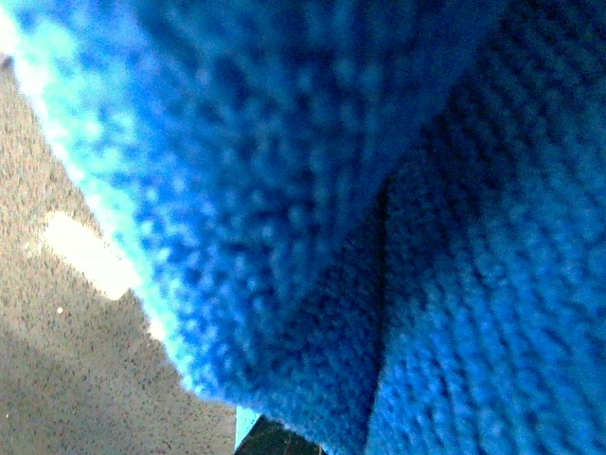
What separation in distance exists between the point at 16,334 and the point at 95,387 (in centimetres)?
8.6

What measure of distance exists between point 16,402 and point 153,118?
0.381 meters

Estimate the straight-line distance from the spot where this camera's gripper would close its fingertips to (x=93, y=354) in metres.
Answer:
0.262

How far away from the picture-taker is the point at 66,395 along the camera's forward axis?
291mm

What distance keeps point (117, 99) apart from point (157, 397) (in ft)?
0.951

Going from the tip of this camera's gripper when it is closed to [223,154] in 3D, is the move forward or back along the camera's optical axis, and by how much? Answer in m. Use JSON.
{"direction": "back", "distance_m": 0.070}

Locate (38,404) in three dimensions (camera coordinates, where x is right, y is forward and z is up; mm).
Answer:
(-211, 298, -137)

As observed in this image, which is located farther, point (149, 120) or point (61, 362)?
point (61, 362)

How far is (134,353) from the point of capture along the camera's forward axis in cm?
27.7

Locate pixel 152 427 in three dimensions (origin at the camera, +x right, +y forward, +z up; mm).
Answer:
(-109, 270, -141)

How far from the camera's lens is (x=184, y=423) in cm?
26.5

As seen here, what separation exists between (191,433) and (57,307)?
0.483 ft

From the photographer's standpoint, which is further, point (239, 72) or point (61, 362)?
point (61, 362)

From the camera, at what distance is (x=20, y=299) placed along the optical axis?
0.306 m

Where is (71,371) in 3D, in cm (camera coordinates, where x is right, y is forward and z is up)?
(-18.1, 29.2, -10.9)

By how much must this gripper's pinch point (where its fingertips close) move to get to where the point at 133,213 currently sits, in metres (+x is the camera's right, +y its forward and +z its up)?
(-0.023, -0.067, 0.024)

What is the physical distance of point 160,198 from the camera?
0.107ft

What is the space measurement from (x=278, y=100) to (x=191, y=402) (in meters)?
0.278

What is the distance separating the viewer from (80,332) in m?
0.292

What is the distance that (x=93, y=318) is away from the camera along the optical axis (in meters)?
0.289

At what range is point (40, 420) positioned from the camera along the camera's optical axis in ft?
0.972

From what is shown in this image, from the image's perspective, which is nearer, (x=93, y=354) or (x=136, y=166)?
(x=136, y=166)

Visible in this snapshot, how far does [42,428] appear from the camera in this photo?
29.5 centimetres

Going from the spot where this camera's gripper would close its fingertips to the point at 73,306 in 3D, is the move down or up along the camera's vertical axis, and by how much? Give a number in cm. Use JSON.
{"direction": "down", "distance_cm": 3.6}
